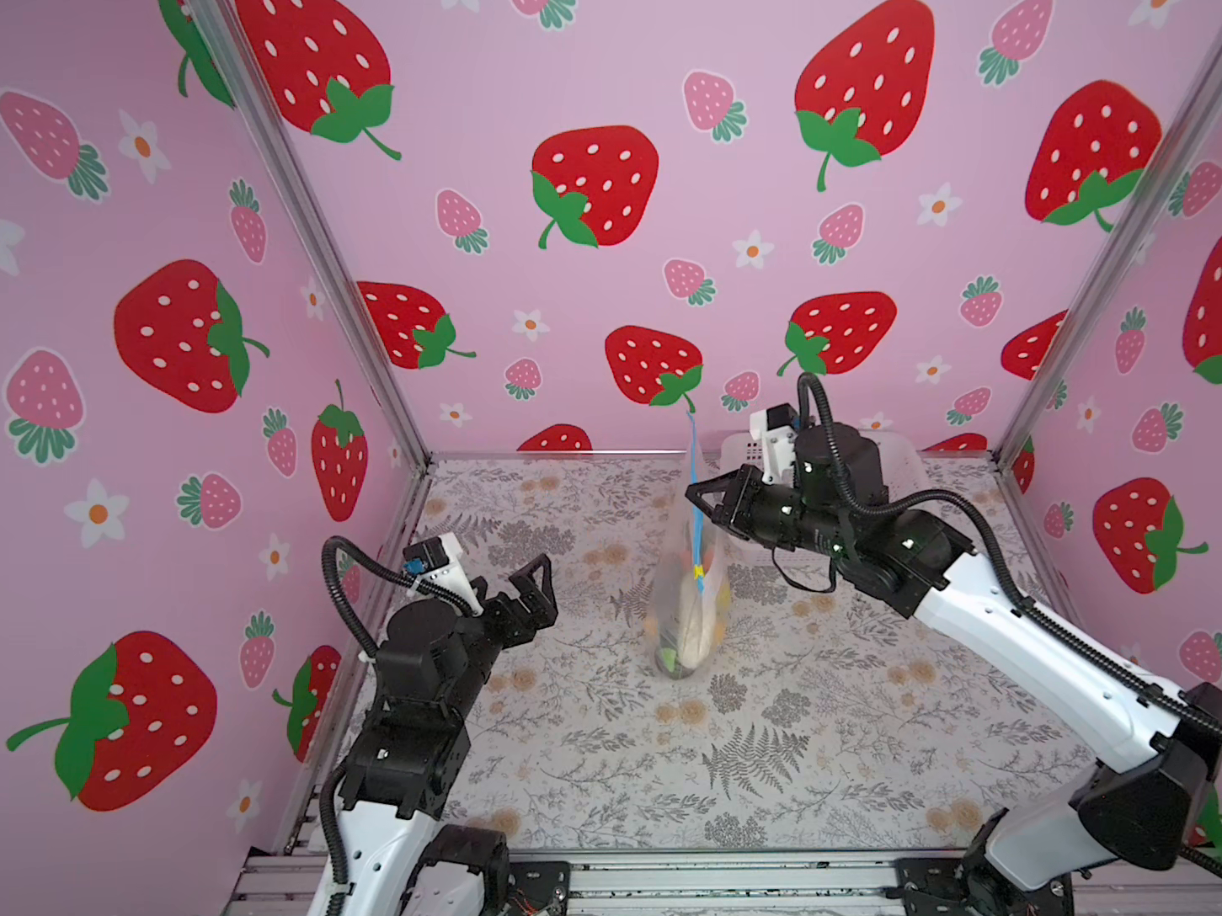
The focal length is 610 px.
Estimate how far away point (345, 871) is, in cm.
45.5
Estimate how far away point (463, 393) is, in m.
1.154
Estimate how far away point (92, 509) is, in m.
0.580
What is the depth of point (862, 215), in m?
0.920
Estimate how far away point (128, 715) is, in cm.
61.9
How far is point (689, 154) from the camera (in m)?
0.851
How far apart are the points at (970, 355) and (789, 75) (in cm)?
57.0
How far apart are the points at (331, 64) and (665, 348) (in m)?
0.584
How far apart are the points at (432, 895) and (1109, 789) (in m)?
0.606
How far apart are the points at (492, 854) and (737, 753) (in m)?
0.352
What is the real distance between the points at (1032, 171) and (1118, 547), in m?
0.574
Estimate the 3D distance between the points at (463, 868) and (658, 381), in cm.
82.7
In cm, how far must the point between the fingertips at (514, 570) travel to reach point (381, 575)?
17.6
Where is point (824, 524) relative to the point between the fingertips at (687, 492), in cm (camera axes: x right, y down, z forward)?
12.5, 3.4, -13.1
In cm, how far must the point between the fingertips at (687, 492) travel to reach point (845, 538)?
21.4
